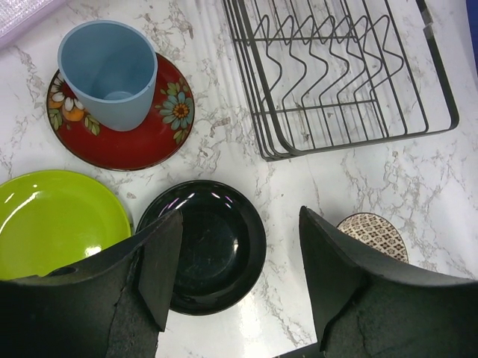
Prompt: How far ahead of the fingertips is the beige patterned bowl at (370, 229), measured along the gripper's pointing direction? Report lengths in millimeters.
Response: 98 millimeters

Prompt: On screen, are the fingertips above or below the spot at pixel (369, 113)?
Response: below

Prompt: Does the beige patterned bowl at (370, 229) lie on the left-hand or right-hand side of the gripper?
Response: right

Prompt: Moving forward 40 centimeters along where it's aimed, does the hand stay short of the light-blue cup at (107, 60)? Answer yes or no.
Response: no

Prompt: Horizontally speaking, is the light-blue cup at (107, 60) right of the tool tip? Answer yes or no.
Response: no

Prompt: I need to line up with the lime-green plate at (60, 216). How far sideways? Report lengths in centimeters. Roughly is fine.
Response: left: 19 centimeters

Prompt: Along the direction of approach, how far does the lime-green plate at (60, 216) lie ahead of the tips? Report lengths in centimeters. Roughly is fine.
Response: 9 centimeters

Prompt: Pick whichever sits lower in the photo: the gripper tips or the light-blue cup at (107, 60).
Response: the gripper tips

